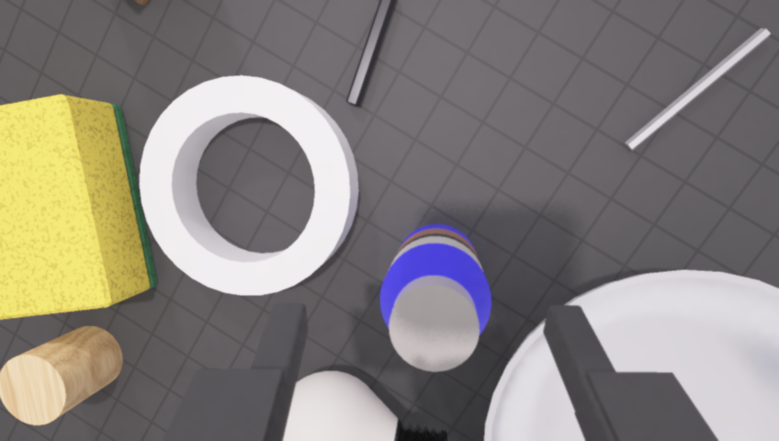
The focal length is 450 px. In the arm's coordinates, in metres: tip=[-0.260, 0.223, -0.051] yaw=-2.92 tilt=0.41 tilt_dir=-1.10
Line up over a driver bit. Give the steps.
Driver bit: pixel (370, 51)
Spot straight below the gripper: (427, 294)
Error right in the image ~ -0.033 m
Error up in the image ~ 0.099 m
Image right, in the arm's axes = (cos(yaw), sin(yaw)) = (cos(-2.92), sin(-2.92)) = (-0.976, -0.220)
Image up, in the arm's axes = (-sin(yaw), cos(yaw)) = (0.220, -0.976)
Move = error right * image right + error up * image up = -0.033 * (-0.976, -0.220) + 0.099 * (0.220, -0.976) = (0.054, -0.089) m
New position = tip + move = (-0.260, 0.223) + (0.054, -0.089) = (-0.206, 0.134) m
Length of the move = sqrt(0.054**2 + (-0.089)**2) = 0.104 m
Lined up already (within 0.02 m)? 0.104 >= 0.02, so no
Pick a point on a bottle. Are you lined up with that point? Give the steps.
Bottle: pixel (435, 299)
Spot straight below the gripper: (427, 294)
Error right in the image ~ 0.003 m
Error up in the image ~ -0.002 m
Image right, in the arm's axes = (cos(yaw), sin(yaw)) = (cos(-2.92), sin(-2.92)) = (-0.976, -0.220)
Image up, in the arm's axes = (-sin(yaw), cos(yaw)) = (0.220, -0.976)
Move = error right * image right + error up * image up = 0.003 * (-0.976, -0.220) + (-0.002) * (0.220, -0.976) = (-0.003, 0.001) m
New position = tip + move = (-0.260, 0.223) + (-0.003, 0.001) = (-0.263, 0.224) m
Length of the move = sqrt((-0.003)**2 + 0.001**2) = 0.003 m
Lined up (within 0.02 m)? 0.003 < 0.02, so yes
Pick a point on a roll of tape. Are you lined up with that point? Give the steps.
Roll of tape: pixel (181, 201)
Spot straight below the gripper: (427, 294)
Error right in the image ~ -0.133 m
Error up in the image ~ 0.022 m
Image right, in the arm's axes = (cos(yaw), sin(yaw)) = (cos(-2.92), sin(-2.92)) = (-0.976, -0.220)
Image up, in the arm's axes = (-sin(yaw), cos(yaw)) = (0.220, -0.976)
Move = error right * image right + error up * image up = -0.133 * (-0.976, -0.220) + 0.022 * (0.220, -0.976) = (0.135, 0.008) m
New position = tip + move = (-0.260, 0.223) + (0.135, 0.008) = (-0.125, 0.231) m
Length of the move = sqrt(0.135**2 + 0.008**2) = 0.135 m
Lined up (within 0.02 m)? 0.135 >= 0.02, so no
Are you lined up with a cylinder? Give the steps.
Cylinder: pixel (59, 374)
Spot straight below the gripper: (427, 294)
Error right in the image ~ -0.190 m
Error up in the image ~ -0.066 m
Image right, in the arm's axes = (cos(yaw), sin(yaw)) = (cos(-2.92), sin(-2.92)) = (-0.976, -0.220)
Image up, in the arm's axes = (-sin(yaw), cos(yaw)) = (0.220, -0.976)
Move = error right * image right + error up * image up = -0.190 * (-0.976, -0.220) + (-0.066) * (0.220, -0.976) = (0.171, 0.106) m
New position = tip + move = (-0.260, 0.223) + (0.171, 0.106) = (-0.089, 0.329) m
Length of the move = sqrt(0.171**2 + 0.106**2) = 0.201 m
Lined up (within 0.02 m)? 0.201 >= 0.02, so no
